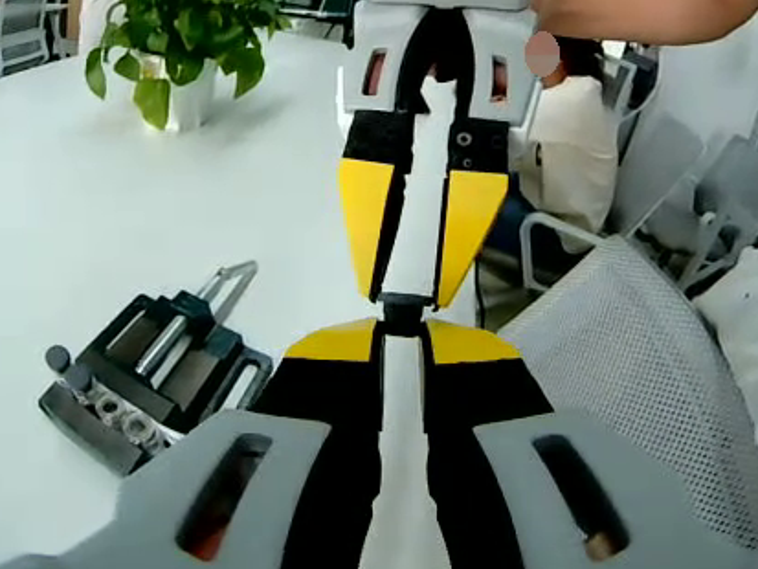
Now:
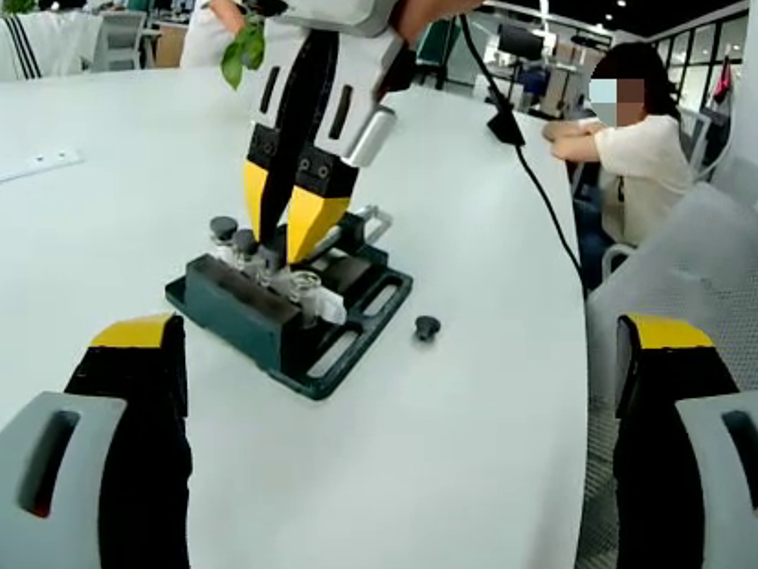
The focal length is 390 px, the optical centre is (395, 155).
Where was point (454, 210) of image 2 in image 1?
[332, 234]
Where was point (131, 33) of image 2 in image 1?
[35, 11]
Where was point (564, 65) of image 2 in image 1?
hidden
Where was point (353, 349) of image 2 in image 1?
hidden
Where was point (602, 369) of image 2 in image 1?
hidden
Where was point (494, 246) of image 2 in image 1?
hidden
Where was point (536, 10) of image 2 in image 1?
out of view
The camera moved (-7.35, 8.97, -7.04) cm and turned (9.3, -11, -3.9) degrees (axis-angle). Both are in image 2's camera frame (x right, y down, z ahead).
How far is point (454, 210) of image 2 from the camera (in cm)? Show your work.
Match in image 1: (332, 234)
Lens distortion: small
With the camera's turn undone = (332, 234) rotated by (-9.3, 11, 3.9) degrees = (399, 299)
Parallax in y = 299 - 210 = 89 px
Pixels from centre = 299 - 155 = 144 px
Depth = (focal length * move down - pixels from centre * move ahead) / parallax = (390 * 8.97 - 144 * (-7.04)) / 89 = (3498.3 - (-1013.76)) / 89 = 4512.06 / 89 = 50.7 cm
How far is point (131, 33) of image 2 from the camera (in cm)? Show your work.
Match in image 1: (35, 11)
Lens distortion: too large to triangulate
Depth by eye ~ 247.6 cm
